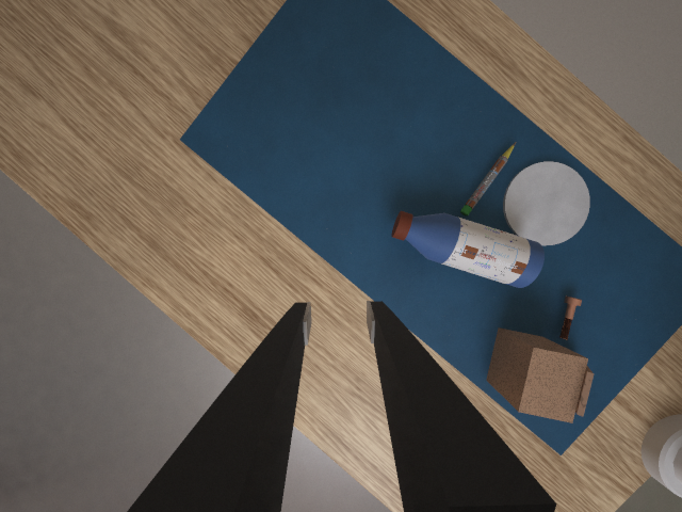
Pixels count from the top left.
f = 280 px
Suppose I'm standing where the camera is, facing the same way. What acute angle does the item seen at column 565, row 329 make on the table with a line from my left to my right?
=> 78 deg
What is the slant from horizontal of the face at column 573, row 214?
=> 0 deg
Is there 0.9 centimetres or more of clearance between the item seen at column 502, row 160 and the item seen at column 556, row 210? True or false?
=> True
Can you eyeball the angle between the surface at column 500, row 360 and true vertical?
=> 0 deg
